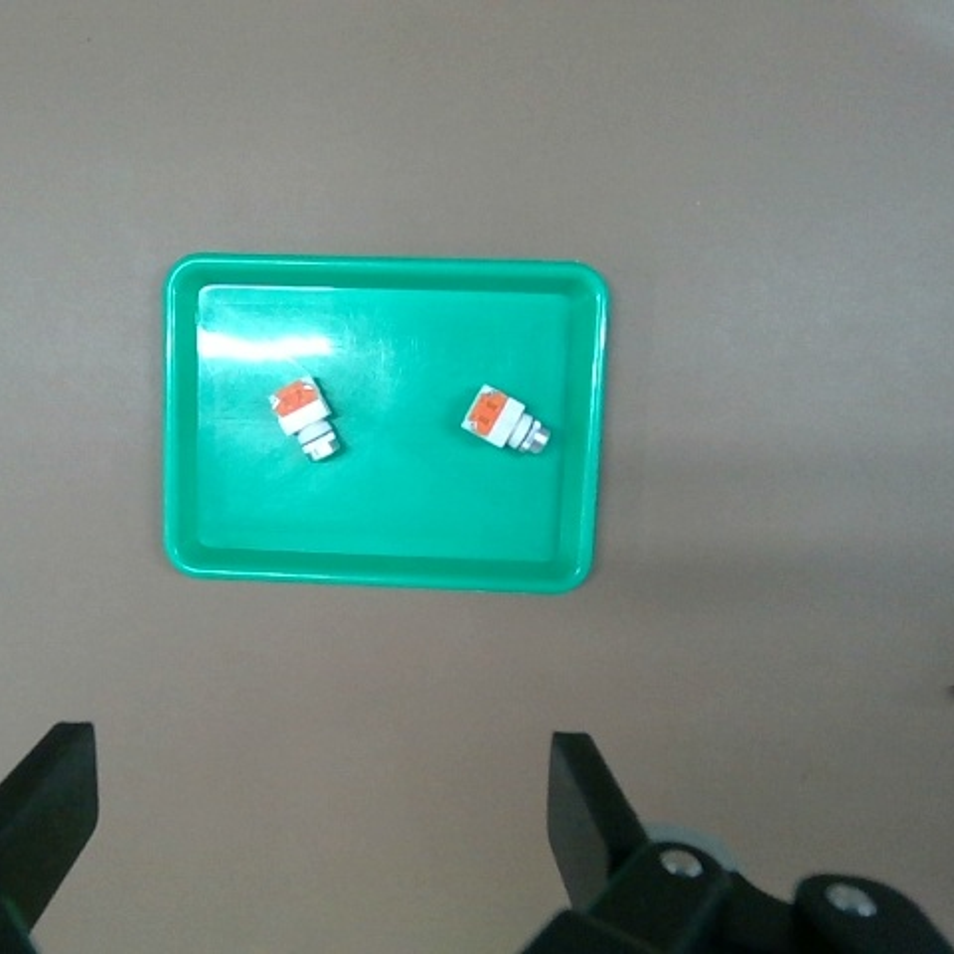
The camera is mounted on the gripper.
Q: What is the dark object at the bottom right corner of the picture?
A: Part of a robotic gripper
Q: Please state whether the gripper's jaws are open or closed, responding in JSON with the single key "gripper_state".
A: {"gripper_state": "open"}
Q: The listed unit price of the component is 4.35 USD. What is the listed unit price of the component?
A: The listed unit price of the component is 4.35 USD.
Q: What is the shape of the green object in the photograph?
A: It is rectangular with rounded corners.
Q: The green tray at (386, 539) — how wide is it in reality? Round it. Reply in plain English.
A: That'd be about 13 in.
